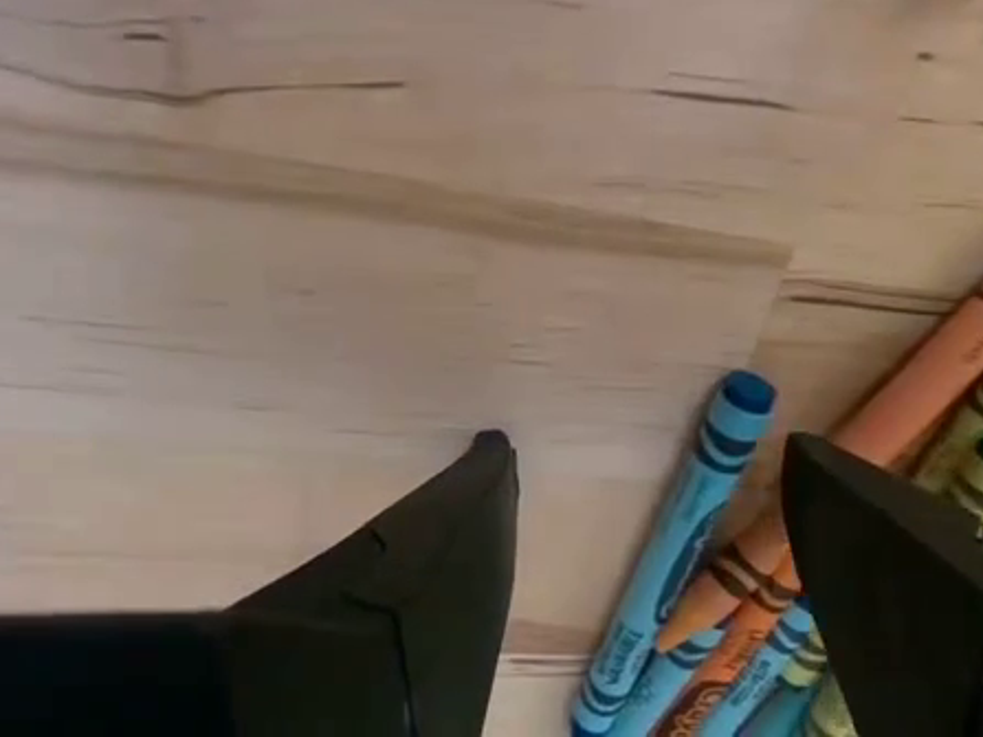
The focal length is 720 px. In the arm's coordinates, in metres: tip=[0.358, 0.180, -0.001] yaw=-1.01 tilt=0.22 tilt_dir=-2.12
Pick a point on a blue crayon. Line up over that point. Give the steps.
Blue crayon: pixel (739, 410)
Going straight down, the gripper lands at: (653, 434)
Gap right in the picture ≈ 0.013 m
Gap up in the picture ≈ 0.006 m
Picture right, in the arm's axes = (cos(yaw), sin(yaw)) = (cos(-1.01), sin(-1.01)) = (0.532, -0.847)
Picture up, in the arm's axes = (-sin(yaw), cos(yaw)) = (0.847, 0.532)
Move = gap right · picture right + gap up · picture up = 0.013 · (0.532, -0.847) + 0.006 · (0.847, 0.532) = (0.012, -0.008) m
Target = tip + move = (0.358, 0.180) + (0.012, -0.008) = (0.370, 0.172) m
Distance to move = √(0.012² + (-0.008)²) = 0.014 m
Lined up before the move (within 0.02 m)? 0.014 < 0.02, so yes
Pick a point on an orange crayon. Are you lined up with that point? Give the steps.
Orange crayon: pixel (764, 606)
Going straight down, the gripper lands at: (653, 434)
Gap right in the picture ≈ 0.021 m
Gap up in the picture ≈ -0.036 m
Picture right, in the arm's axes = (cos(yaw), sin(yaw)) = (cos(-1.01), sin(-1.01)) = (0.532, -0.847)
Picture up, in the arm's axes = (-sin(yaw), cos(yaw)) = (0.847, 0.532)
Move = gap right · picture right + gap up · picture up = 0.021 · (0.532, -0.847) + (-0.036) · (0.847, 0.532) = (-0.019, -0.037) m
Target = tip + move = (0.358, 0.180) + (-0.019, -0.037) = (0.339, 0.143) m
Distance to move = √((-0.019)² + (-0.037)²) = 0.042 m
Lined up (within 0.02 m)? 0.042 ≥ 0.02, so no
